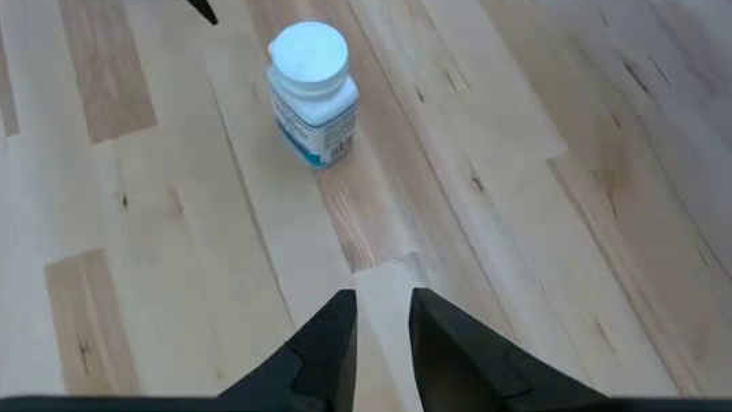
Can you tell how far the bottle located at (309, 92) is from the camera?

Depth: 23.2 cm.

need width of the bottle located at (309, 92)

I'd say 4.8 cm.

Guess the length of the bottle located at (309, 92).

I'd put the bottle located at (309, 92) at 8.7 cm.

